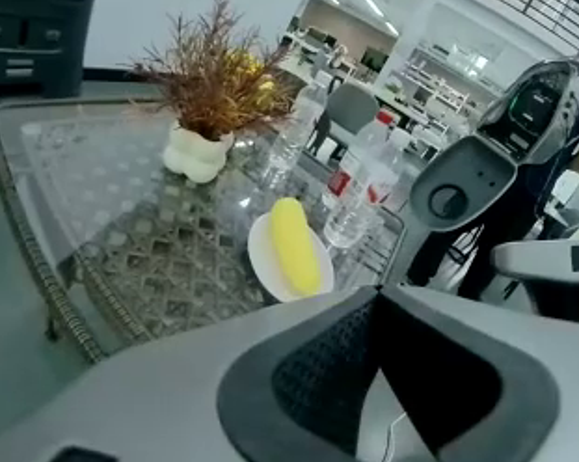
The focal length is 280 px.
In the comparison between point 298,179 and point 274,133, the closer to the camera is point 298,179.
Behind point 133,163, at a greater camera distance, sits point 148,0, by 0.881 m.
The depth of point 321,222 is 0.542 m.
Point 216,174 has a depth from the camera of 0.487 m.
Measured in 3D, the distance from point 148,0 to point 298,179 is 1.673 m.
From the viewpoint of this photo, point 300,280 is 0.378 m away.
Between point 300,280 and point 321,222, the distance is 0.188 m.
